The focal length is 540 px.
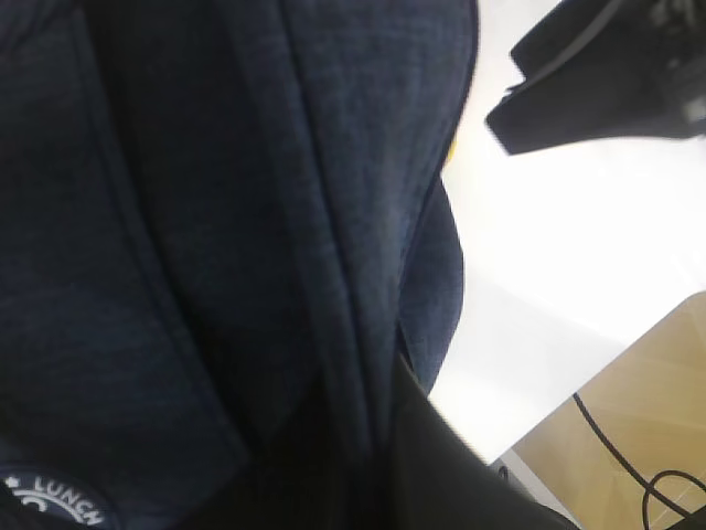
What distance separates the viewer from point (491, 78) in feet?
1.105

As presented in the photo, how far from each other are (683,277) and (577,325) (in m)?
0.105

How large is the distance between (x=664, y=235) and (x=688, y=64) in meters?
0.284

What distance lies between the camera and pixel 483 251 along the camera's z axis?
33.9cm

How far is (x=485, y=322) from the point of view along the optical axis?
1.120 ft

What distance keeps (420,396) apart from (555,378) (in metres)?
0.301

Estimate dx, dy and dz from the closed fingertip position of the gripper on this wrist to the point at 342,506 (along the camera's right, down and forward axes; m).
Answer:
(-0.004, -0.003, -0.052)

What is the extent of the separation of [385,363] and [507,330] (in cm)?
26.1

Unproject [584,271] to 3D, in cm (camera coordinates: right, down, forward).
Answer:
(15.7, 1.6, 37.0)

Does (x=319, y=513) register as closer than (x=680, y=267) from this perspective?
Yes

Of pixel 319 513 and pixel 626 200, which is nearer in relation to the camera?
pixel 319 513

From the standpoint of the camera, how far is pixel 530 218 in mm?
352

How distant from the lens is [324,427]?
0.085 m

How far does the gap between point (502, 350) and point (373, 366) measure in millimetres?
273

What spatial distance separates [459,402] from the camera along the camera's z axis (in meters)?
0.336

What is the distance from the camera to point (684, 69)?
0.494 feet

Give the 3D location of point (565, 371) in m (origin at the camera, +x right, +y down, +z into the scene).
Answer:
(0.143, 0.083, 0.367)

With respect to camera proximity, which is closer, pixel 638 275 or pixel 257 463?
pixel 257 463

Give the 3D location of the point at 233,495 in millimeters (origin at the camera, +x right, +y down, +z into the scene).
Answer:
(-15, 31, 68)

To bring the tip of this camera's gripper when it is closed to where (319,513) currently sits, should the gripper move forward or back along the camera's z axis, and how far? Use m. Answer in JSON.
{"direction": "back", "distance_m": 0.057}

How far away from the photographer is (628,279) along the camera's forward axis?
385mm

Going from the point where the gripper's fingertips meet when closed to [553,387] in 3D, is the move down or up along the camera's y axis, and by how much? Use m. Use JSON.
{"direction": "down", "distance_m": 0.058}

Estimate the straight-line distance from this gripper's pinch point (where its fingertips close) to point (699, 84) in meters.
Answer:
0.127

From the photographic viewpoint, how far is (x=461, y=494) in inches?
2.67

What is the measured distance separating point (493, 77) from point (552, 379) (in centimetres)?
19.9
